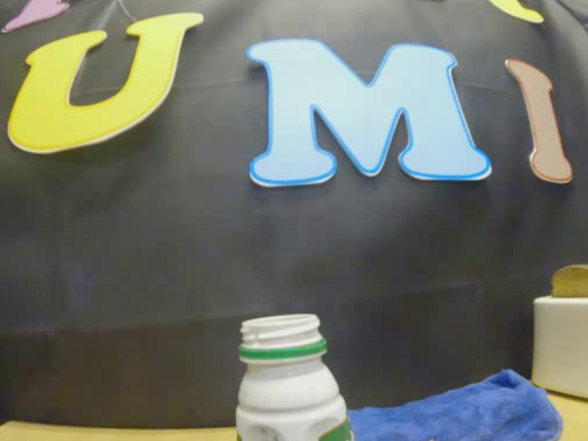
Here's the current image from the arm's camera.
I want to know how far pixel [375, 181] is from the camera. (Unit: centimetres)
Around 55.1cm.
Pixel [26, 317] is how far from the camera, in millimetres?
Approximately 450mm.
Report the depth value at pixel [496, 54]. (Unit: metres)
Approximately 0.661m.
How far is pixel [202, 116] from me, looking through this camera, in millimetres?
I'd estimate 534mm.
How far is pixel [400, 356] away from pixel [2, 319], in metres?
0.630m or so.
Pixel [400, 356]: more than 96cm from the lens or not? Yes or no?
No.
